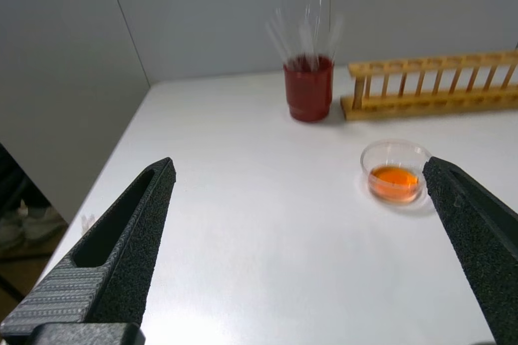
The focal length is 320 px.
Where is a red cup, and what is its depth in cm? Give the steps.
Pixel: (309, 84)
Edge pixels: (306, 121), (308, 59)
Size in pixels = √((308 − 306)² + (121 − 59)²) = 62 px
True size ≈ 10.3 cm
Depth = focal length × true size / size in pixels = 320 × 10.3 / 62 = 53.2 cm
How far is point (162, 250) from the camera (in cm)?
37.2
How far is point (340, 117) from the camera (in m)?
0.535
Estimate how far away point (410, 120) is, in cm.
51.0
